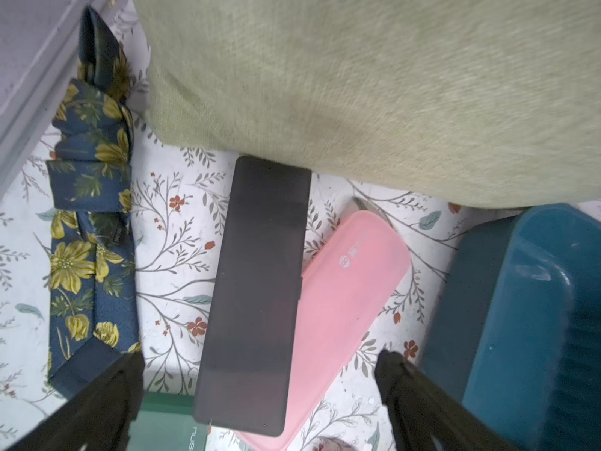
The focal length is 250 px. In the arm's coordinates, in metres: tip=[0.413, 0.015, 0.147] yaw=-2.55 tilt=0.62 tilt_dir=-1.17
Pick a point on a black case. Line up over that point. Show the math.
Black case: pixel (256, 292)
Spot straight below the gripper: (250, 312)
Offset right in the picture ~ 0.004 m
Offset up in the picture ~ 0.014 m
Picture right, in the arm's axes = (cos(yaw), sin(yaw)) = (cos(-2.55), sin(-2.55)) = (-0.830, -0.558)
Picture up, in the arm's axes = (-sin(yaw), cos(yaw)) = (0.558, -0.830)
Move = offset right * picture right + offset up * picture up = 0.004 * (-0.830, -0.558) + 0.014 * (0.558, -0.830) = (0.004, -0.014) m
Target = tip + move = (0.413, 0.015) + (0.004, -0.014) = (0.417, 0.001) m
Distance to move = sqrt(0.004**2 + (-0.014)**2) = 0.015 m
Lined up to begin with (within 0.02 m)? 0.015 < 0.02, so yes
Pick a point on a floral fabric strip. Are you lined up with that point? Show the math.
Floral fabric strip: pixel (92, 234)
Spot straight below the gripper: (250, 312)
Offset right in the picture ~ -0.121 m
Offset up in the picture ~ 0.057 m
Picture right, in the arm's axes = (cos(yaw), sin(yaw)) = (cos(-2.55), sin(-2.55)) = (-0.830, -0.558)
Picture up, in the arm's axes = (-sin(yaw), cos(yaw)) = (0.558, -0.830)
Move = offset right * picture right + offset up * picture up = -0.121 * (-0.830, -0.558) + 0.057 * (0.558, -0.830) = (0.132, 0.020) m
Target = tip + move = (0.413, 0.015) + (0.132, 0.020) = (0.545, 0.035) m
Distance to move = sqrt(0.132**2 + 0.020**2) = 0.134 m
Lined up (within 0.02 m)? 0.134 >= 0.02, so no
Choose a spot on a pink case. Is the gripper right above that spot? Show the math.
Pink case: pixel (346, 297)
Spot straight below the gripper: (250, 312)
Offset right in the picture ~ 0.088 m
Offset up in the picture ~ 0.006 m
Picture right, in the arm's axes = (cos(yaw), sin(yaw)) = (cos(-2.55), sin(-2.55)) = (-0.830, -0.558)
Picture up, in the arm's axes = (-sin(yaw), cos(yaw)) = (0.558, -0.830)
Move = offset right * picture right + offset up * picture up = 0.088 * (-0.830, -0.558) + 0.006 * (0.558, -0.830) = (-0.070, -0.054) m
Target = tip + move = (0.413, 0.015) + (-0.070, -0.054) = (0.343, -0.039) m
Distance to move = sqrt((-0.070)**2 + (-0.054)**2) = 0.088 m
Lined up (within 0.02 m)? 0.088 >= 0.02, so no
